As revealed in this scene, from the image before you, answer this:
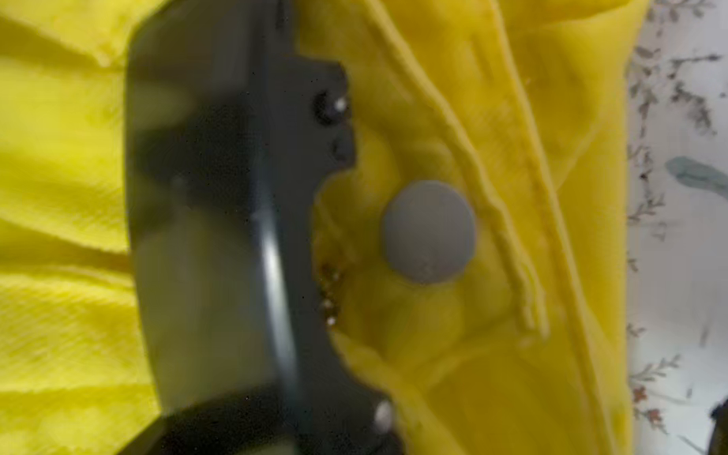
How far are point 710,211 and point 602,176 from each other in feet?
0.123

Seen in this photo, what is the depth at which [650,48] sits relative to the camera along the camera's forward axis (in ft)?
0.406

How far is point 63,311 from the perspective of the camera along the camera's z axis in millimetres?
132

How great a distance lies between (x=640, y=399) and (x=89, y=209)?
143 mm

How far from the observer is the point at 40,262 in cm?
13.5

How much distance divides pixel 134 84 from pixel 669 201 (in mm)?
124

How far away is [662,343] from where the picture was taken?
137mm

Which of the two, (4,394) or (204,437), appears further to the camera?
(4,394)

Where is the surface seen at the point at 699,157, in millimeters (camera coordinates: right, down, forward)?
(88, -16, 125)

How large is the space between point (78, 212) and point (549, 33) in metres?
0.108

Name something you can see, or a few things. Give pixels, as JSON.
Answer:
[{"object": "grey button", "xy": [429, 232]}]

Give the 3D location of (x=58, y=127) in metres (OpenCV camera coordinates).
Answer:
(-0.061, -0.020, 0.121)

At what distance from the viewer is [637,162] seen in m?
0.130

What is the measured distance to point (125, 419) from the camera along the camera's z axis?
0.136m

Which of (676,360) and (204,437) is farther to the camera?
(676,360)

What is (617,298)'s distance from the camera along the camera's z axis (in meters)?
0.123

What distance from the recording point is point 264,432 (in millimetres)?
77
